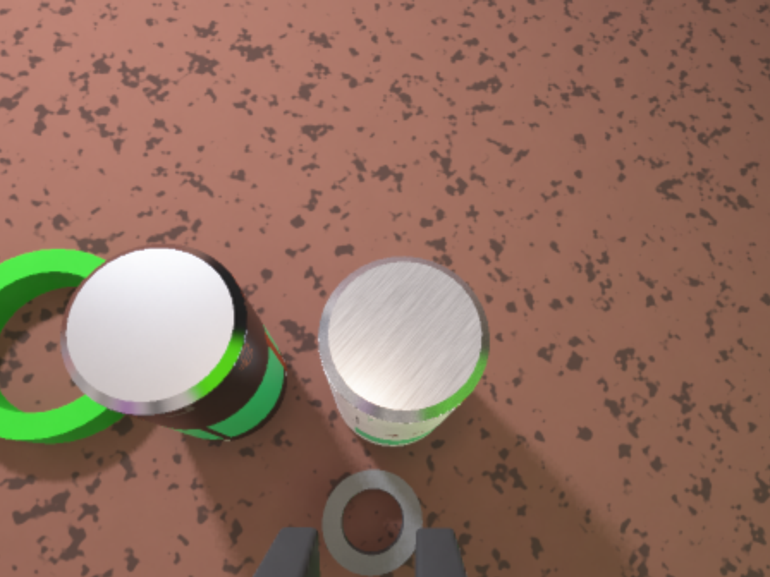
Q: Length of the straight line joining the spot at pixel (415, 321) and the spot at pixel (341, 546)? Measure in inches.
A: About 5 inches
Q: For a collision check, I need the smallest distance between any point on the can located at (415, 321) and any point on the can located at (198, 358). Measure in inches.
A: About 1 inch
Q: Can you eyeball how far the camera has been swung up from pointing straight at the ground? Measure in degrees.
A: About 20°
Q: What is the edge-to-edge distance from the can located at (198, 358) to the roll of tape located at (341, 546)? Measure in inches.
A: About 2 inches
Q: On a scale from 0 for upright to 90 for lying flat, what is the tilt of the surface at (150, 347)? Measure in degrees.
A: About 90°
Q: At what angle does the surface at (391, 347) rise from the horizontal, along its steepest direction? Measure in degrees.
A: About 0°
